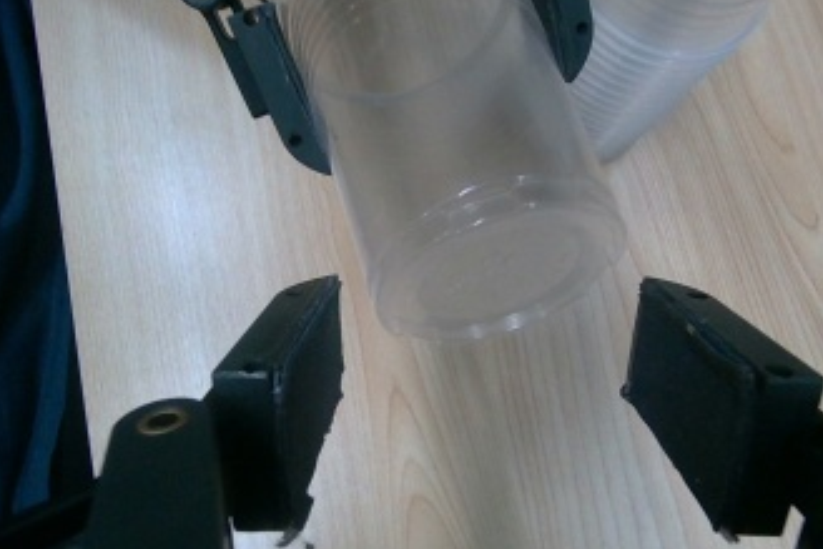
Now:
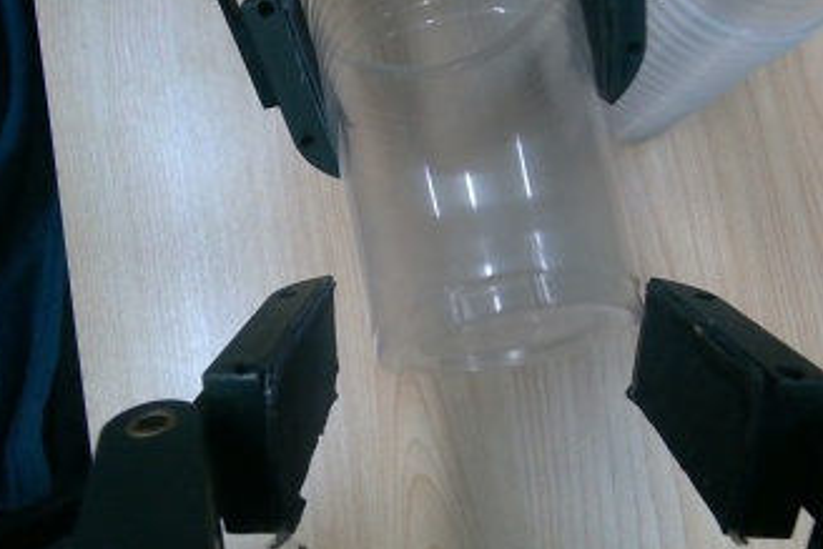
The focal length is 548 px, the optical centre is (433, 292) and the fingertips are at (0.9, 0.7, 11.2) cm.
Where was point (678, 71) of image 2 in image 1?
[626, 94]
